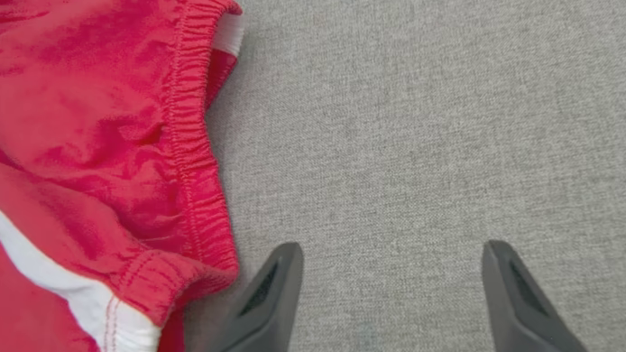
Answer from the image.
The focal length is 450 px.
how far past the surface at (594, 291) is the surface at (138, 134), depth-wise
~3.4 inches.
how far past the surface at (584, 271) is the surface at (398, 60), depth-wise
~2.5 inches.
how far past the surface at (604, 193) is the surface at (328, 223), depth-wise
~1.5 inches.
